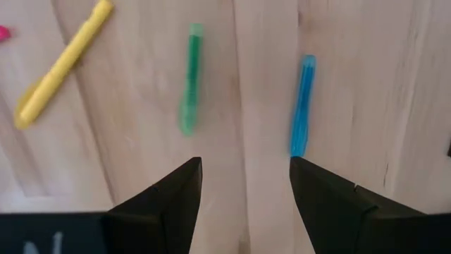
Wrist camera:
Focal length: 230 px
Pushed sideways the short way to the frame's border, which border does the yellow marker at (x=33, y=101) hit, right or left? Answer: Left
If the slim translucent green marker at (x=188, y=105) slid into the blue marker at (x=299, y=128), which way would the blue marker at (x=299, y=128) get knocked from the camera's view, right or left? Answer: Right
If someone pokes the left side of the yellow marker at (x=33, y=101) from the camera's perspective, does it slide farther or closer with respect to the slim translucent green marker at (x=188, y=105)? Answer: Closer
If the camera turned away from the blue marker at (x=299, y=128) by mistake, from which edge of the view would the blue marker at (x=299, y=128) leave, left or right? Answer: Right
